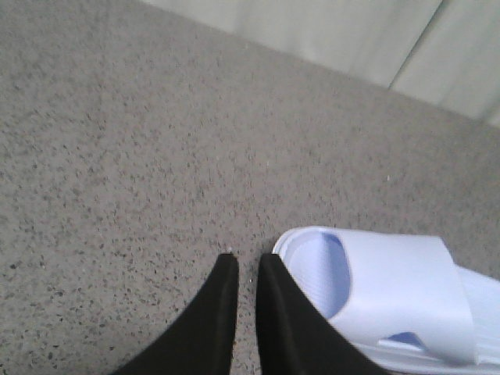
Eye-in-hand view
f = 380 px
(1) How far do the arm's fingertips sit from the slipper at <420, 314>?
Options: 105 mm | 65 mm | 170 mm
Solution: 170 mm
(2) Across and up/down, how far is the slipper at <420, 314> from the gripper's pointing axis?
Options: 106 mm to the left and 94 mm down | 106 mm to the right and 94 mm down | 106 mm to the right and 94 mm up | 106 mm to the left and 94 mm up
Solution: 106 mm to the right and 94 mm down
